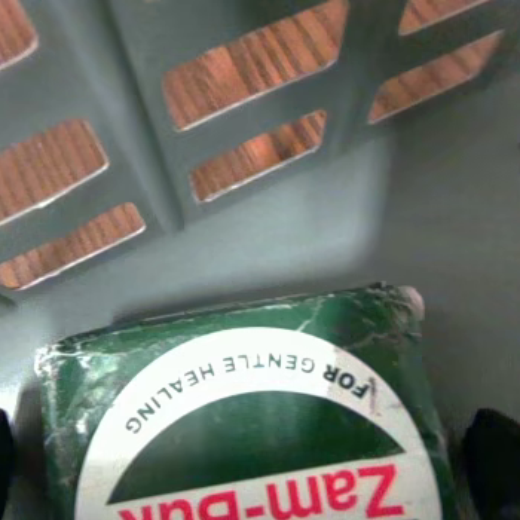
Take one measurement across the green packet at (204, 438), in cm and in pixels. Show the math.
True span ≈ 6.1 cm
Opposite edges: (48, 461), (432, 406)
Span in the image = √((432 - 48)² + (461 - 406)²) = 388 px
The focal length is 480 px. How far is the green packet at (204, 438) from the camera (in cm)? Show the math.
Depth = focal length · true span / span in the image = 480 · 6.1 / 388 = 7.5 cm
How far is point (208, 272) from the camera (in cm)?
10.0
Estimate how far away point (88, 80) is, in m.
0.05
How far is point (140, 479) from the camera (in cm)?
7.4
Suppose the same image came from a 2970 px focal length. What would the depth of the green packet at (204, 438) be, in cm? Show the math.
Depth = focal length · true span / span in the image = 2970 · 6.1 / 388 = 46.7 cm
